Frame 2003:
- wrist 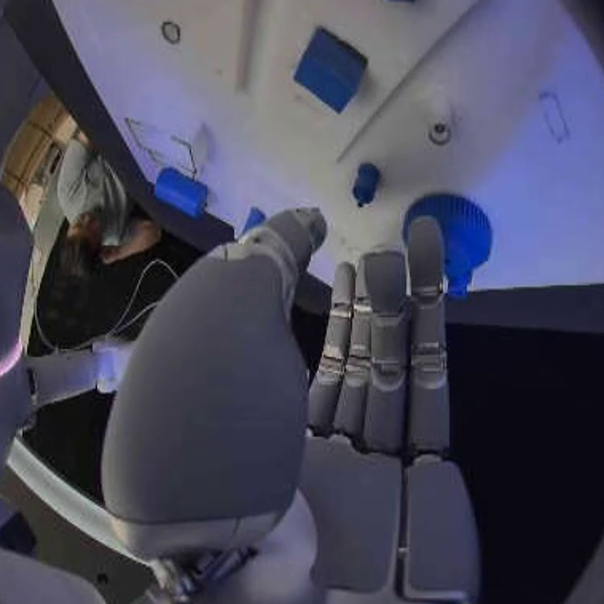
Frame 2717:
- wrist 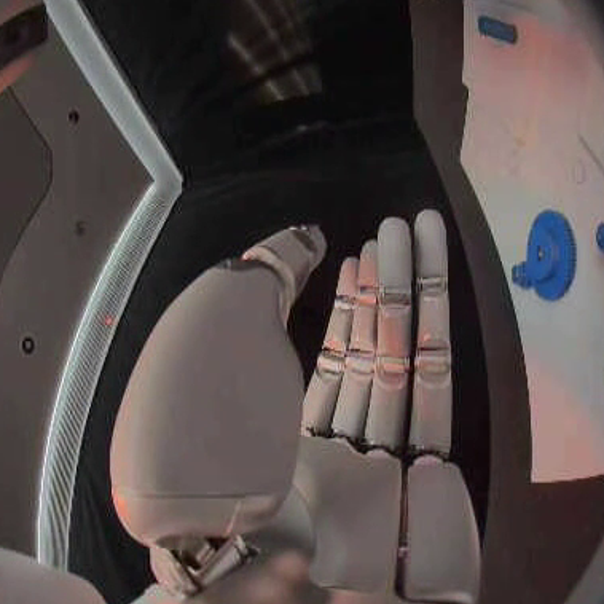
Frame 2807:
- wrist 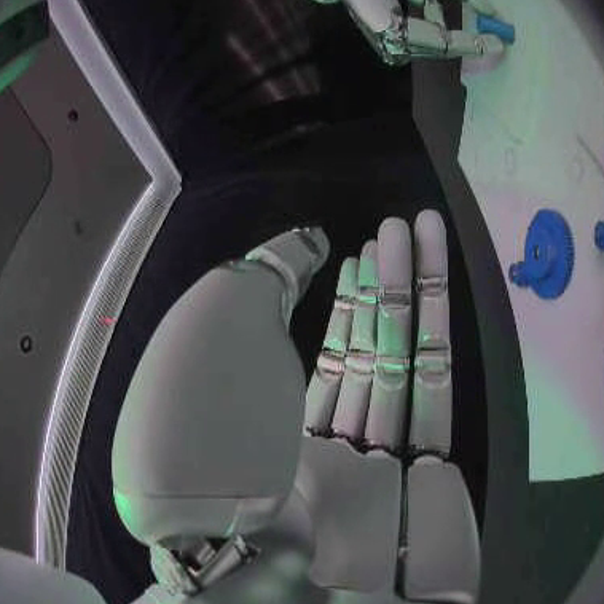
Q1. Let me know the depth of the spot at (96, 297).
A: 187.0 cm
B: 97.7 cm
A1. B: 97.7 cm

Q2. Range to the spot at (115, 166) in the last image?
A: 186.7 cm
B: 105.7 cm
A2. B: 105.7 cm

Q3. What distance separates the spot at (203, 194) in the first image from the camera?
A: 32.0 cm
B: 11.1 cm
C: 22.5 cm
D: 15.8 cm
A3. C: 22.5 cm

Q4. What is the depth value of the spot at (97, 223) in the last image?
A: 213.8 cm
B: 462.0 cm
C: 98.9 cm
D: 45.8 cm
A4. C: 98.9 cm

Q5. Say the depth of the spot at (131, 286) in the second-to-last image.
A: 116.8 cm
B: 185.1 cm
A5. A: 116.8 cm

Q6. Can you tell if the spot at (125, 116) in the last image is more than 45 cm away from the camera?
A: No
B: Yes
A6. B: Yes

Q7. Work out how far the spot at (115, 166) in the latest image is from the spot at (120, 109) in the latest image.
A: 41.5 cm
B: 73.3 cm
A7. A: 41.5 cm

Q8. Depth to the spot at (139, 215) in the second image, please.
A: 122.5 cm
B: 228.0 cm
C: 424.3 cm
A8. A: 122.5 cm

